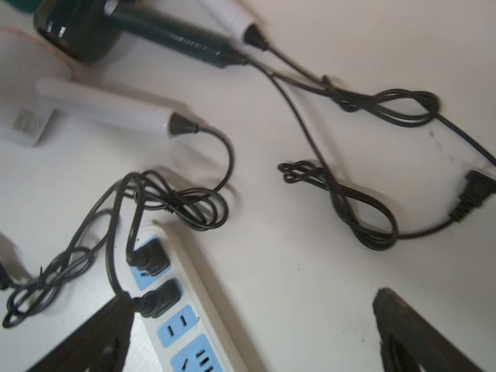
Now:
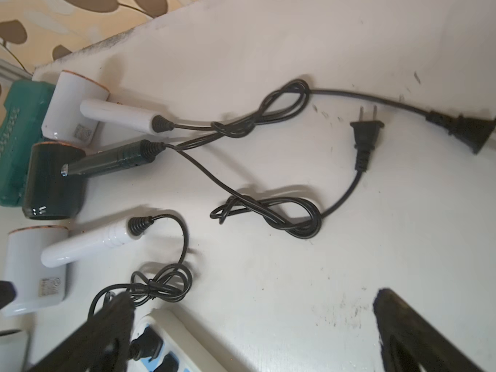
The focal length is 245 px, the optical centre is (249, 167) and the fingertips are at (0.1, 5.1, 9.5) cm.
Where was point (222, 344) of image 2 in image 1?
[228, 298]
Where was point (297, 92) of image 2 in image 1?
[425, 107]
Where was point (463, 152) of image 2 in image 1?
out of view
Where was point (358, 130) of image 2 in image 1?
[476, 182]
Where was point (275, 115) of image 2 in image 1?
[388, 112]
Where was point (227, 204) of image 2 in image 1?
[307, 169]
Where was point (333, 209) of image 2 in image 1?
[409, 237]
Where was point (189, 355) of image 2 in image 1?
[196, 293]
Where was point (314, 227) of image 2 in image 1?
[388, 243]
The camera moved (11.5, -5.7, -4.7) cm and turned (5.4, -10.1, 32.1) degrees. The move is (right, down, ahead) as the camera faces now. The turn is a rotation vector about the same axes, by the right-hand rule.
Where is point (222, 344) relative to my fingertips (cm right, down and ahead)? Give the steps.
Match in image 1: (228, 298)
Lens distortion: small
Corrected for the turn = (228, 298) rotated by (-5.4, 10.1, -32.1) degrees = (355, 310)
Shift in x = 355 - 222 = 133 px
Pixels from centre = 355 - 249 = 106 px
Depth = (focal length · move right - pixels from centre · move ahead) / shift = (245 · 11.5 - 106 · (-4.7)) / 133 = (2817.5 - (-498.2)) / 133 = 3315.7 / 133 = 24.9 cm
Right of the camera ≈ -2.8 cm
Down from the camera ≈ 16.8 cm
From the fingertips = (right, down, depth) - fingertips = (-2.8, 16.8, 24.9) - (0.1, 5.1, 9.5) = (-2.9, 11.7, 15.4) cm
Would the fingertips close on that exact spot? no
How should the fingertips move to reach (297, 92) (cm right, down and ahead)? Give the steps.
Match in image 1: (425, 107)
Lens distortion: small
Corrected for the turn = (425, 107) rotated by (-5.4, 10.1, -32.1) degrees = (427, 19)
Shift in x = 427 - 297 = 130 px
Pixels from centre = 427 - 249 = 178 px
Depth = (focal length · move right - pixels from centre · move ahead) / shift = (245 · 11.5 - 178 · (-4.7)) / 130 = (2817.5 - (-836.6)) / 130 = 3654.1 / 130 = 28.1 cm
Right of the camera ≈ 5.6 cm
Down from the camera ≈ -8.1 cm
From the fingertips = (right, down, depth) - fingertips = (5.6, -8.1, 28.1) - (0.1, 5.1, 9.5) = (5.5, -13.2, 18.6) cm
Would the fingertips close on that exact spot? no
